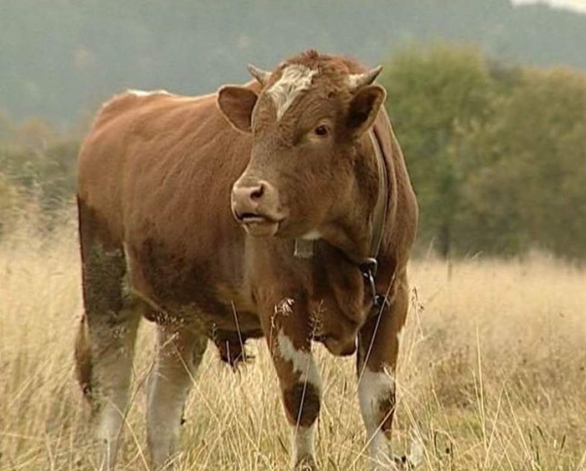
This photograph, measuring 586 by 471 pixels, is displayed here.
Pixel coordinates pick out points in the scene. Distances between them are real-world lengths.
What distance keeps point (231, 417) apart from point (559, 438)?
2131mm

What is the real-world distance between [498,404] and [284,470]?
3.16 ft

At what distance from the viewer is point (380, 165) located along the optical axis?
11.0 meters

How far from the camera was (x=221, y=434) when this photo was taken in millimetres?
12039

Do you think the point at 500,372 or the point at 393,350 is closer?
the point at 393,350

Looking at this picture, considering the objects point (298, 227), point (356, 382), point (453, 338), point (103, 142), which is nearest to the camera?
point (298, 227)

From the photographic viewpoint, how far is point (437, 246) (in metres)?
77.1

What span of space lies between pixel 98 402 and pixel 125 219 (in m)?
1.15

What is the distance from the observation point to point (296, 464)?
11.1 m

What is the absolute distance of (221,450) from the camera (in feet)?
39.1

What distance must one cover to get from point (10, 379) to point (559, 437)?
3512mm

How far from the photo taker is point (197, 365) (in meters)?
14.3

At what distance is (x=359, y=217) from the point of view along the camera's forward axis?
35.5 ft

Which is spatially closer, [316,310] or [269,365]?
[316,310]

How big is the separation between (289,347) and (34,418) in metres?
3.64

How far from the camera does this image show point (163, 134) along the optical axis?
44.8 ft

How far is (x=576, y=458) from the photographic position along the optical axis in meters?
12.6

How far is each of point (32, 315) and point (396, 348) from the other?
6414mm

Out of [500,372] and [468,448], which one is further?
[500,372]

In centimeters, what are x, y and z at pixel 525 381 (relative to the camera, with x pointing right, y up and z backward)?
(156, -97, -1772)

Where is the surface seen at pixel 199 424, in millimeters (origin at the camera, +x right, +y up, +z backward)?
(-502, -1013, -14234)

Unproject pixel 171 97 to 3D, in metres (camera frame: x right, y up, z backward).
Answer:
(-0.69, 0.78, -15.10)

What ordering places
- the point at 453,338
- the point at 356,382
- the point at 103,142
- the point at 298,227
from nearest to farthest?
the point at 298,227
the point at 356,382
the point at 103,142
the point at 453,338
